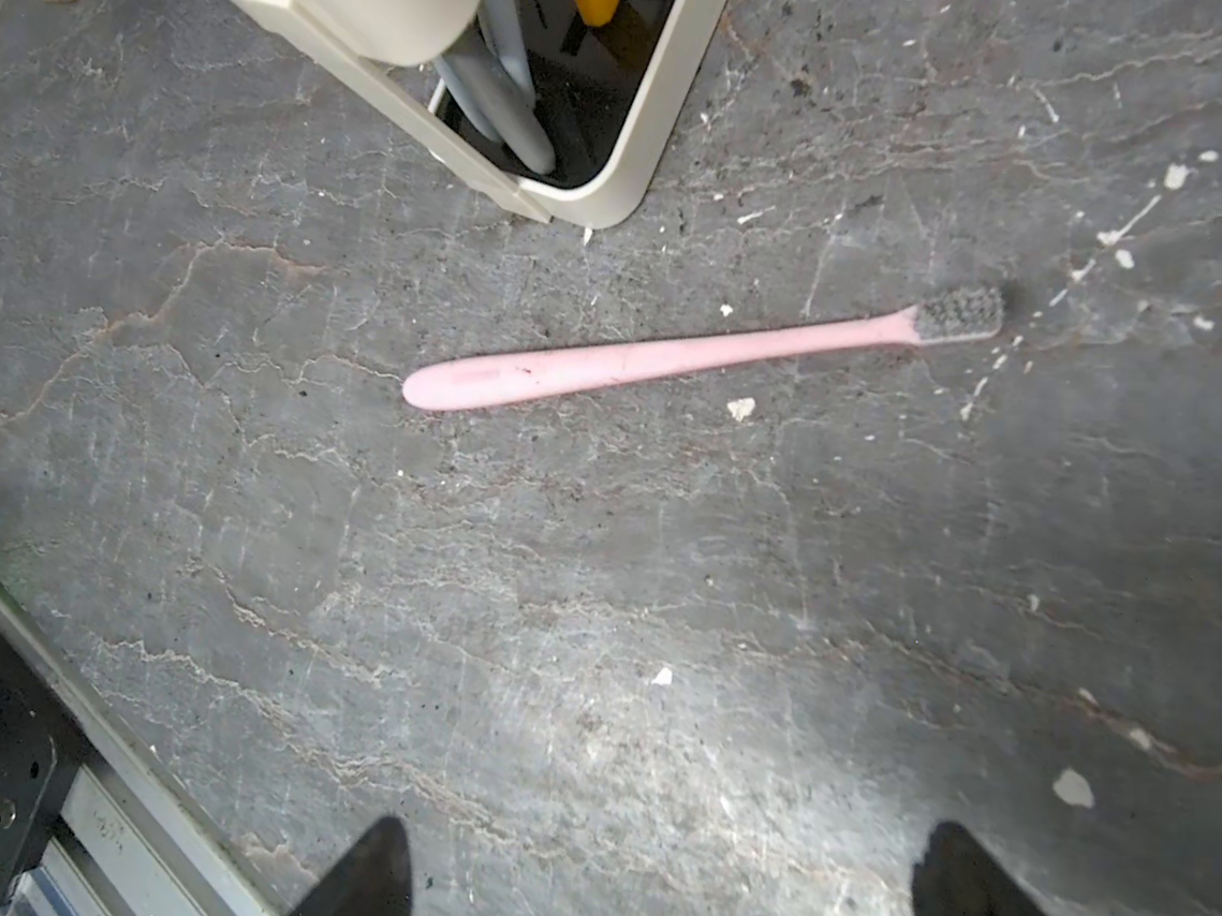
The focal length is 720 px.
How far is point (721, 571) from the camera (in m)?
0.20
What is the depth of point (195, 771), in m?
0.26
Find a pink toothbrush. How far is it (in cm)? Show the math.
Pixel: (503, 378)
Endpoints: (402, 391), (1003, 309)
Span in pixels = √((1003 - 402)² + (391 - 309)²) = 607 px
Actual span ≈ 18.0 cm
Distance from the camera = focal length · actual span / span in pixels = 720 · 18.0 / 607 = 21.4 cm
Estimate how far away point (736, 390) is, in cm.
20.1
